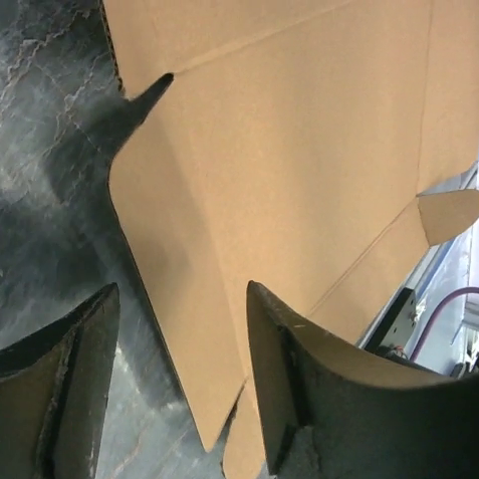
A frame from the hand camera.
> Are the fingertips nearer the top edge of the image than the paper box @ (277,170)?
No.
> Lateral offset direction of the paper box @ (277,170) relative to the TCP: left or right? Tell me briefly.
Going by the photo, right.
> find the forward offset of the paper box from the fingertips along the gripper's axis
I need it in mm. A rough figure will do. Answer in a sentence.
The paper box is 83 mm ahead.
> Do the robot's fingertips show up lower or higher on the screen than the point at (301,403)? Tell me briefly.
The robot's fingertips are higher in the photo.
